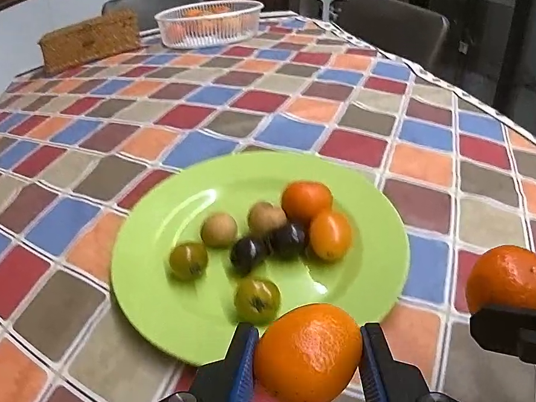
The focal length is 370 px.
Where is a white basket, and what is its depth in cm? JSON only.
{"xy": [220, 23], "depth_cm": 70.0}
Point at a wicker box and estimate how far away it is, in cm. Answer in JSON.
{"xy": [108, 34], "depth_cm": 69.1}
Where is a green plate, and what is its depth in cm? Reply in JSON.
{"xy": [189, 320], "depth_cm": 22.2}
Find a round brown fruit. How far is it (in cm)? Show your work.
Position in the image: (220, 230)
Opposite edges: (200, 230), (237, 230)
Size in the image = 237 − 200 = 37 px
Real size ≈ 2.8 cm
Depth = focal length × real size / size in the image = 370 × 2.8 / 37 = 28.0 cm
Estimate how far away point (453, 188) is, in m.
0.352
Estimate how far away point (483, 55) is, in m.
1.415
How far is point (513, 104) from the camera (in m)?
1.323
